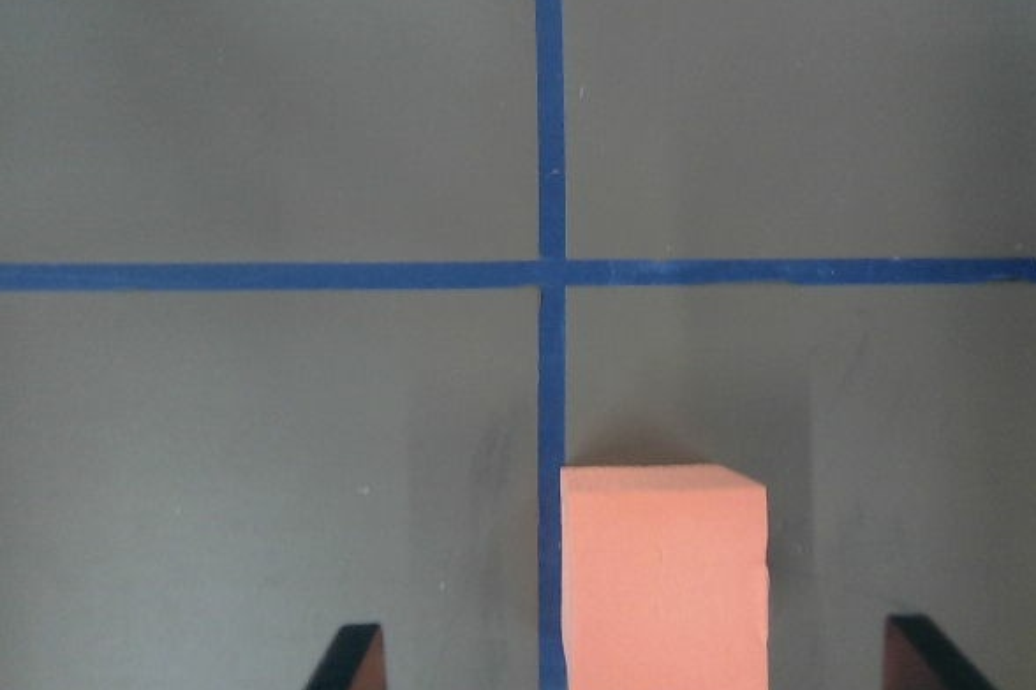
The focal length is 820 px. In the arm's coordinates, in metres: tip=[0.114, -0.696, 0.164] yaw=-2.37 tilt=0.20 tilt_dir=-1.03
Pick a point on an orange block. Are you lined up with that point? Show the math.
Orange block: pixel (663, 543)
Spot straight below the gripper: (599, 566)
Gap right in the image ≈ 0.019 m
Gap up in the image ≈ 0.007 m
Image right, in the arm's axes = (cos(yaw), sin(yaw)) = (cos(-2.37), sin(-2.37)) = (-0.717, -0.697)
Image up, in the arm's axes = (-sin(yaw), cos(yaw)) = (0.697, -0.717)
Move = gap right × image right + gap up × image up = 0.019 × (-0.717, -0.697) + 0.007 × (0.697, -0.717) = (-0.009, -0.018) m
Goal = tip + move = (0.114, -0.696) + (-0.009, -0.018) = (0.105, -0.714) m
Distance to move = √((-0.009)² + (-0.018)²) = 0.02012 m
Lined up (within 0.02 m)? 0.02012 ≥ 0.02, so no
